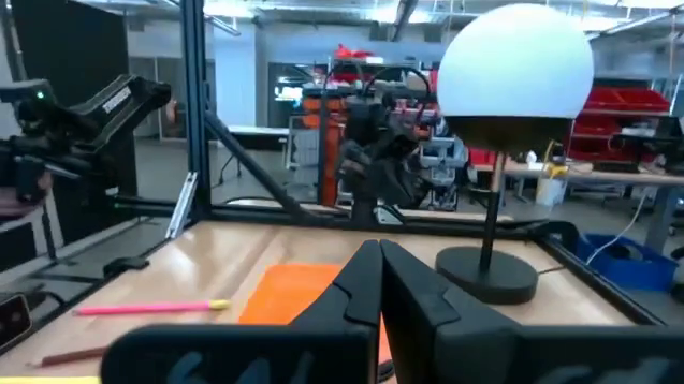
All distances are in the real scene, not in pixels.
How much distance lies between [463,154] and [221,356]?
2.327 meters

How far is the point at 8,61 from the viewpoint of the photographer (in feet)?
6.469

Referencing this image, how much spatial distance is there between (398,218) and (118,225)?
9.827ft

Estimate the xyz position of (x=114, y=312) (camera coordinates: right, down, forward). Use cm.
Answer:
(-27.6, 14.7, 41.9)

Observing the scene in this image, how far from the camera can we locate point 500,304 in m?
0.479

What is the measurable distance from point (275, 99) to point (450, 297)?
518.1 cm

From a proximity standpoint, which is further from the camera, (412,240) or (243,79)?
(243,79)

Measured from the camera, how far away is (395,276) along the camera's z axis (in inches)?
3.21

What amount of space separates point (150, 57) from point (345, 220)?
4999 mm

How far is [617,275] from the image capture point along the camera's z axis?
224.0 cm

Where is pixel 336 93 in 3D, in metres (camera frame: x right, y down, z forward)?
(-0.039, -0.736, 2.611)

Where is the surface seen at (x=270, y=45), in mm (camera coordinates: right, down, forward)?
(-1001, -2042, 4844)

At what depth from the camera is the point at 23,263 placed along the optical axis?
2123mm

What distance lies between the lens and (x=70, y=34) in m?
2.363

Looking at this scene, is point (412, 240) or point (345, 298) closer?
point (345, 298)

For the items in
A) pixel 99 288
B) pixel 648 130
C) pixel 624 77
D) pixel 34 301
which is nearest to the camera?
pixel 34 301

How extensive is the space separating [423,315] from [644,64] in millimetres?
5796

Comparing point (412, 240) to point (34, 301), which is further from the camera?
point (412, 240)

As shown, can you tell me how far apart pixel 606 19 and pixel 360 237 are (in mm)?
5242

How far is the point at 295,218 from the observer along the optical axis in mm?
751

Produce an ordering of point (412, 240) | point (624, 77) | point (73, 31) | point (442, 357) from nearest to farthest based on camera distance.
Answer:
point (442, 357) → point (412, 240) → point (73, 31) → point (624, 77)

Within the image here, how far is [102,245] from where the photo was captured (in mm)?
2591

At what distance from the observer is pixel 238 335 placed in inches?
1.37
